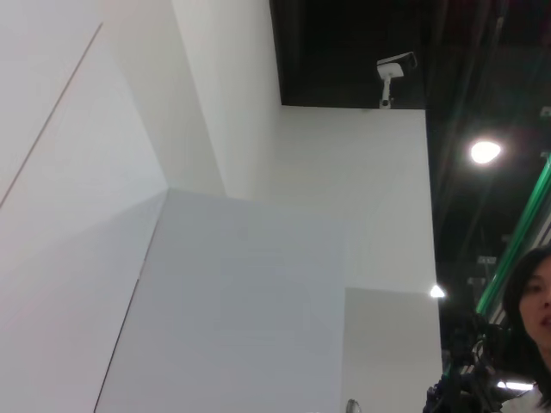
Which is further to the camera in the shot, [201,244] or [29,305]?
[201,244]

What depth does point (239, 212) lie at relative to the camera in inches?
42.32

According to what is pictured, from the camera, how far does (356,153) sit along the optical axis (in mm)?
2523

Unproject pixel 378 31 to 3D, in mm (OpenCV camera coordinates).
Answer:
(539, -885, 2629)

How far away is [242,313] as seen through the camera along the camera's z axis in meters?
0.930

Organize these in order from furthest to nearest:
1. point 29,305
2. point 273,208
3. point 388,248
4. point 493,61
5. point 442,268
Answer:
1. point 442,268
2. point 493,61
3. point 388,248
4. point 273,208
5. point 29,305

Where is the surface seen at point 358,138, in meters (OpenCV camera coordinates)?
(0.437, -0.350, 2.591)

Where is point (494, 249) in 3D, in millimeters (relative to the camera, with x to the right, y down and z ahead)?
(1761, 323, 4151)

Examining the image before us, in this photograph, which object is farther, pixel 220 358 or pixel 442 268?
pixel 442 268

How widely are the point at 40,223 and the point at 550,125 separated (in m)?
3.291

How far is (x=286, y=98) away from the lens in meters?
2.779

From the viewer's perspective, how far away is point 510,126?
10.767 feet

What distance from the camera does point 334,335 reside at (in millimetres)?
899

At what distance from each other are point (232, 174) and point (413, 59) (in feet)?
4.421

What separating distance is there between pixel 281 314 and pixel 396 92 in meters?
2.018

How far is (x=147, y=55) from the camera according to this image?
3.356ft

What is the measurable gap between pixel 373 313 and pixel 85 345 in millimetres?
1373

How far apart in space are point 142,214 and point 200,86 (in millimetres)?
496

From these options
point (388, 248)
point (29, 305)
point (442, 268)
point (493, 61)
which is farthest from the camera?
point (442, 268)

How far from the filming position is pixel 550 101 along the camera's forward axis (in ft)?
10.238

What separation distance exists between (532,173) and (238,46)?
2.560 m

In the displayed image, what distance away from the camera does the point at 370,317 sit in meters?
1.975

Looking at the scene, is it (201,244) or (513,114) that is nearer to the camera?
(201,244)
